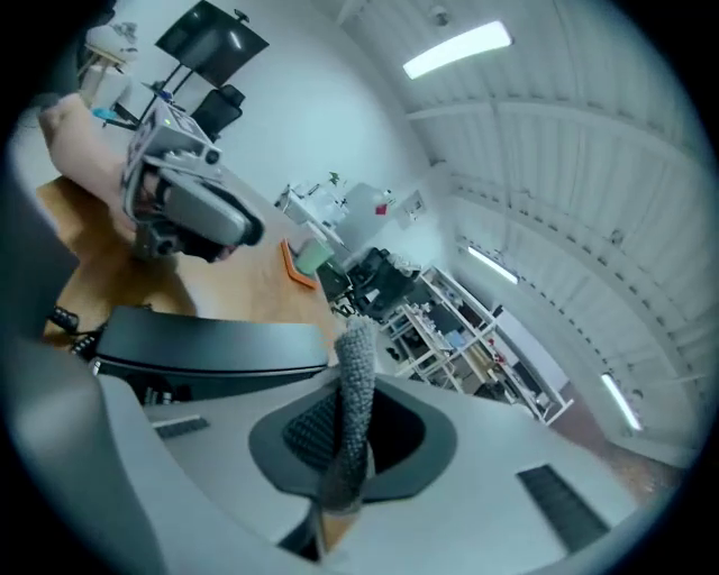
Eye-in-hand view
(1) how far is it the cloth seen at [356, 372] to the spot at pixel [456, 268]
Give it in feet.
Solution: approximately 14.5 feet
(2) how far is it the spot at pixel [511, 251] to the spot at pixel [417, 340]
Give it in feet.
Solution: approximately 7.6 feet
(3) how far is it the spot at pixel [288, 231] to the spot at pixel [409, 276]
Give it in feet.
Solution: approximately 4.4 feet
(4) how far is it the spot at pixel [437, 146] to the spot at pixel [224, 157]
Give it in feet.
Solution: approximately 9.7 feet
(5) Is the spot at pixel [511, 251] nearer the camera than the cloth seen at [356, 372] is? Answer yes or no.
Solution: no
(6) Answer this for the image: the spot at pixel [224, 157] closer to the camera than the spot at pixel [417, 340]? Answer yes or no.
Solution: yes
